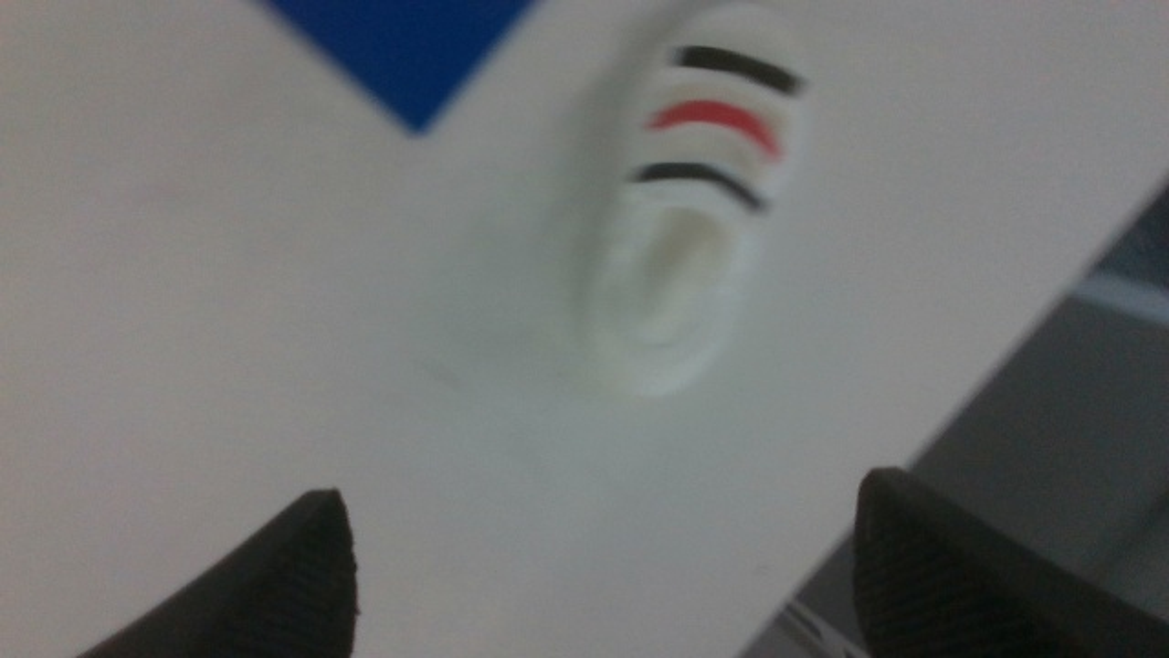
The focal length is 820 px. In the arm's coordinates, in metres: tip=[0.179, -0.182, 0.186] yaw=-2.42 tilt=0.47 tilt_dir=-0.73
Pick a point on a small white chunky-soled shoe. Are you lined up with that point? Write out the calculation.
Small white chunky-soled shoe: at (685, 218)
Going straight down, the gripper lands at: (634, 455)
Error right in the image: about 0.019 m
Error up in the image: about 0.073 m
Image right, in the arm's axes = (cos(yaw), sin(yaw)) = (cos(-2.42), sin(-2.42)) = (-0.751, -0.661)
Image up, in the arm's axes = (-sin(yaw), cos(yaw)) = (0.661, -0.751)
Move = error right * image right + error up * image up = 0.019 * (-0.751, -0.661) + 0.073 * (0.661, -0.751) = (0.034, -0.067) m
New position = tip + move = (0.179, -0.182) + (0.034, -0.067) = (0.213, -0.249) m
Distance to move = sqrt(0.034^2 + (-0.067)^2) = 0.075 m
Lined up (within 0.02 m)? 0.075 >= 0.02, so no
